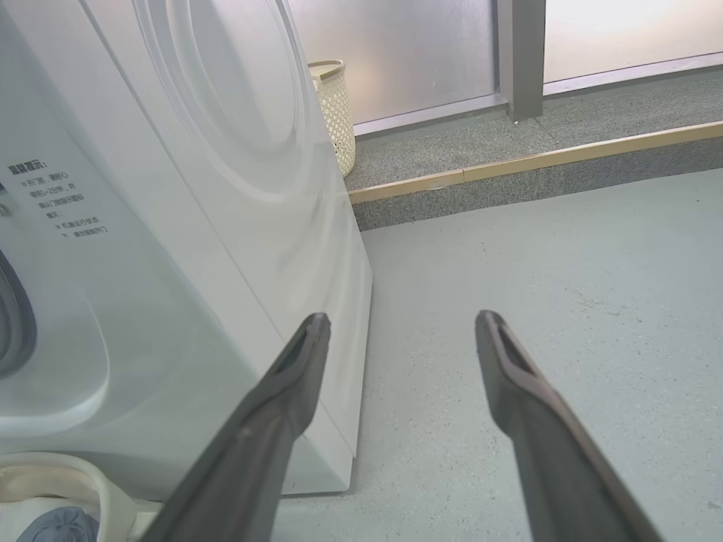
Q1. Which sits closer to the camera, the surface at [571, 349] or the surface at [13, 282], in this frame?
A1. the surface at [13, 282]

Q2. Who's farther from the camera here, the surface at [401, 141] or the surface at [311, 305]?
A2. the surface at [401, 141]

Q3. For this image, determine the depth of the surface at [547, 315]. Answer in cm. A rough figure will do. Say it as you would aloud.
A3. sixty-six centimetres

Q4. Hey, which is nearer the camera, the surface at [718, 458] or the surface at [411, 70]?
A4. the surface at [718, 458]

Q5. Please compute the straight-line distance between the surface at [571, 349] and the surface at [311, 305]. Answer in cm. A rough figure will do. Say it as you would aloud.
A5. forty-four centimetres

Q6. What's the as-the-crow-flies distance from the surface at [718, 458] to the surface at [13, 282]? Answer in cm. A rough figure will do. Say it as you would aloud.
A6. seventy-seven centimetres

Q7. How far does the surface at [401, 141] sit from the surface at [547, 315]? Answer in cm. A rough figure will do. Say it as you would aloud.
A7. seventy-two centimetres

